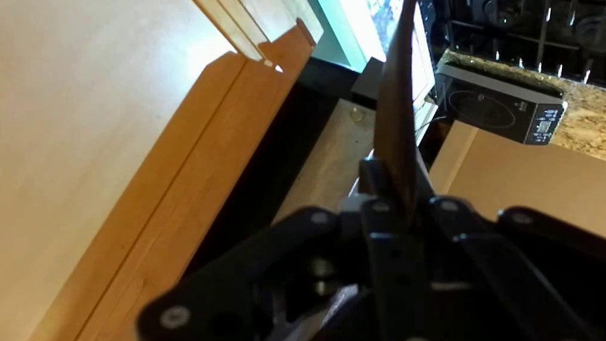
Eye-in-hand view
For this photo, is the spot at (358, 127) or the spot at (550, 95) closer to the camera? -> spot at (358, 127)
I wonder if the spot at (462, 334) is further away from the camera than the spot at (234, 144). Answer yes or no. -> no
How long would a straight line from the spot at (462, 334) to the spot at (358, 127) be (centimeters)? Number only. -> 28.7
